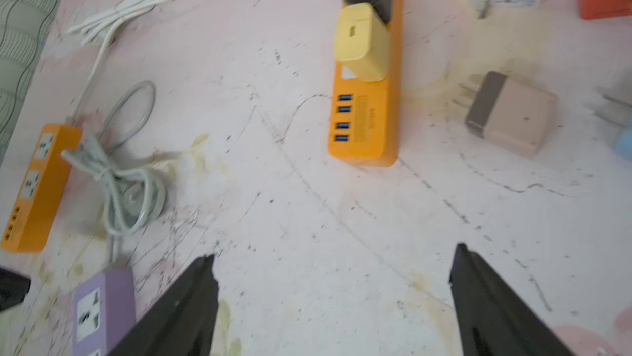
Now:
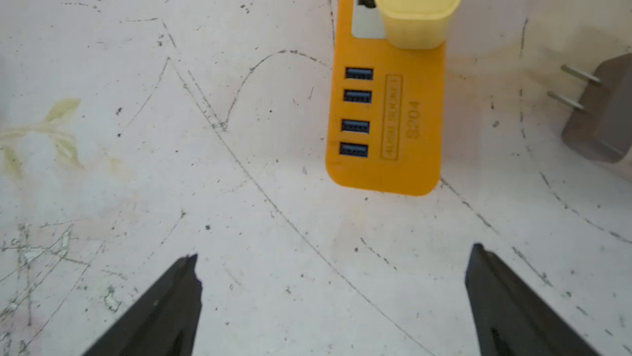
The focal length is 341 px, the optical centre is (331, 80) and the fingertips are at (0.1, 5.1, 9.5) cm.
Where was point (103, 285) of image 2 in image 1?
[214, 240]
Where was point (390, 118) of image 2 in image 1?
[360, 119]
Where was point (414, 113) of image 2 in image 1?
[372, 114]
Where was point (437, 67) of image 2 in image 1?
[384, 89]
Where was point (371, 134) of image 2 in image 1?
[351, 128]
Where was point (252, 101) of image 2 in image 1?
[297, 125]
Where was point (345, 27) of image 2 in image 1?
[338, 74]
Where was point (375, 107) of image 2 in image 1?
[353, 114]
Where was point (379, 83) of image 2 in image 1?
[355, 101]
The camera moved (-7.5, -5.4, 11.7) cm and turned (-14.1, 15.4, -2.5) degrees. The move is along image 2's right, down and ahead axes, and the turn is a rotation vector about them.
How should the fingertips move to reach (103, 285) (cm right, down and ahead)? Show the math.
Match in image 1: (214, 240)
Lens distortion: small
Without the rotation = (214, 240) rotated by (14.1, -15.4, 2.5) degrees = (108, 153)
Parallax in y = 153 - 285 = -132 px
Pixels from centre = 153 - 80 = 73 px
Depth = (focal length * move down - pixels from centre * move ahead) / parallax = (341 * (-5.4) - 73 * 11.7) / (-132) = (-1841.4 - 854.1) / (-132) = -2695.5 / (-132) = 20.4 cm
Right of the camera: about -13.7 cm
Down from the camera: about 11.5 cm
Offset = (right, down, depth) - fingertips = (-13.7, 11.5, 20.4) - (0.1, 5.1, 9.5) = (-13.8, 6.4, 10.9) cm
Between the fingers? no
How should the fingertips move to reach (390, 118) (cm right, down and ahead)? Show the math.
Match in image 1: (360, 119)
Lens distortion: small
Without the rotation = (360, 119) rotated by (14.1, -15.4, 2.5) degrees = (267, 33)
Parallax in x = 267 - 390 = -123 px
Pixels from centre = 267 - 331 = -64 px
Depth = (focal length * move right - pixels from centre * move ahead) / parallax = (341 * (-7.5) - (-64) * 11.7) / (-123) = (-2557.5 - (-748.8)) / (-123) = -1808.7 / (-123) = 14.7 cm
Right of the camera = (x - centre x) * depth / focal length = (390 - 331) * 14.7 / 341 = 2.5 cm
Down from the camera = (y - centre y) * depth / focal length = (118 - 80) * 14.7 / 341 = 1.6 cm
Offset = (right, down, depth) - fingertips = (2.5, 1.6, 14.7) - (0.1, 5.1, 9.5) = (2.4, -3.5, 5.2) cm
Between the fingers? no
